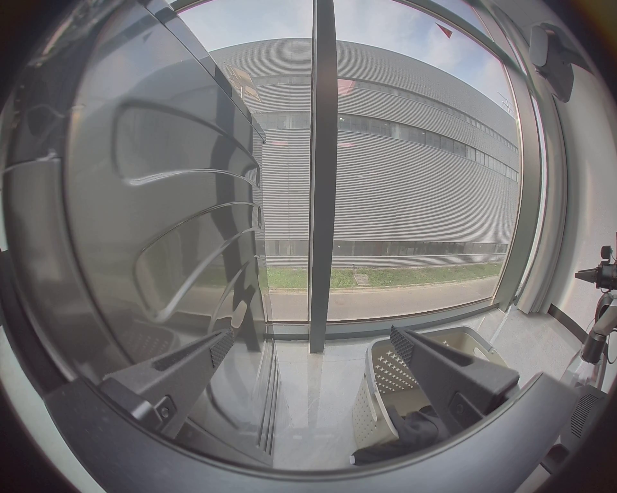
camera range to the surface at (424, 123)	53.1 centimeters.
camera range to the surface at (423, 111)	51.1 centimeters.
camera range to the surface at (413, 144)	56.6 centimeters.
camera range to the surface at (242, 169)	22.6 centimeters.
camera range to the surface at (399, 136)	55.8 centimeters.
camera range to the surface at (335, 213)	66.1 centimeters.
